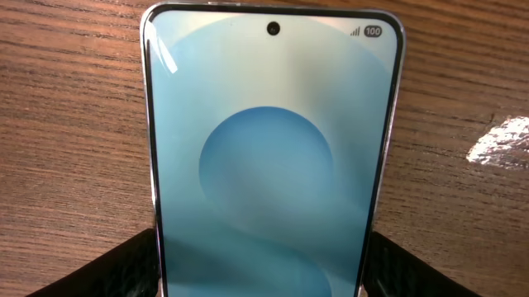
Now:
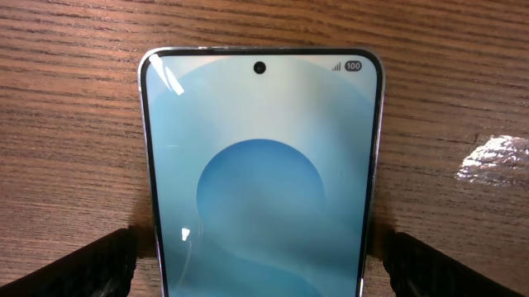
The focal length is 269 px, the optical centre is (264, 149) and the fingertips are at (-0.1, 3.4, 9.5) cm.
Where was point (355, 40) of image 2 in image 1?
[374, 6]
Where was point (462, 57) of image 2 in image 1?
[486, 30]
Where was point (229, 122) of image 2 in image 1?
[236, 89]
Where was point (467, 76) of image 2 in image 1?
[489, 51]
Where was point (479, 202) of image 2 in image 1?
[489, 185]
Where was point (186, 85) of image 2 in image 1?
[193, 45]
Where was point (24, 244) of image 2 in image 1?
[16, 210]
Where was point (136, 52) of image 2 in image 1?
[140, 8]
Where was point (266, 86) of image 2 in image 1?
[279, 50]
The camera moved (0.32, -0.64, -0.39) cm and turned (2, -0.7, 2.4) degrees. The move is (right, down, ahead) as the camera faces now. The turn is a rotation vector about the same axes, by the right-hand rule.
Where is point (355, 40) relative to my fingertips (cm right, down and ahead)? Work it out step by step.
In image 1: (374, 6)
Lens distortion: small
With the camera's turn undone = (374, 6) rotated by (-2, 0.7, -2.4) degrees = (370, 13)
Shift in y = 13 - 40 = -27 px
Pixels from centre = 13 - 149 = -136 px
Depth = (focal length · move down - pixels from centre · move ahead) / shift = (269 · (-0.64) - (-136) · (-0.39)) / (-27) = (-172.16 - 53.04) / (-27) = -225.2 / (-27) = 8.3 cm
Right of the camera = (x - centre x) · depth / focal length = (355 - 264) · 8.3 / 269 = 2.8 cm
Down from the camera = (y - centre y) · depth / focal length = (40 - 149) · 8.3 / 269 = -3.4 cm
From the fingertips = (right, down, depth) - fingertips = (2.8, -3.4, 8.3) - (-0.1, 3.4, 9.5) = (2.9, -6.8, -1.2) cm
Between the fingers? no
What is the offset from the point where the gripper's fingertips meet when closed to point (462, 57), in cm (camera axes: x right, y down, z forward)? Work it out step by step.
In image 1: (486, 30)
Lens distortion: small
With the camera's turn undone = (486, 30) rotated by (-2, 0.7, -2.4) degrees = (483, 31)
Shift in y = 31 - 57 = -26 px
Pixels from centre = 31 - 149 = -118 px
Depth = (focal length · move down - pixels from centre · move ahead) / shift = (269 · (-0.64) - (-118) · (-0.39)) / (-26) = (-172.16 - 46.02) / (-26) = -218.18 / (-26) = 8.4 cm
Right of the camera = (x - centre x) · depth / focal length = (462 - 264) · 8.4 / 269 = 6.2 cm
Down from the camera = (y - centre y) · depth / focal length = (57 - 149) · 8.4 / 269 = -2.9 cm
From the fingertips = (right, down, depth) - fingertips = (6.2, -2.9, 8.4) - (-0.1, 3.4, 9.5) = (6.3, -6.3, -1.1) cm
Between the fingers? no
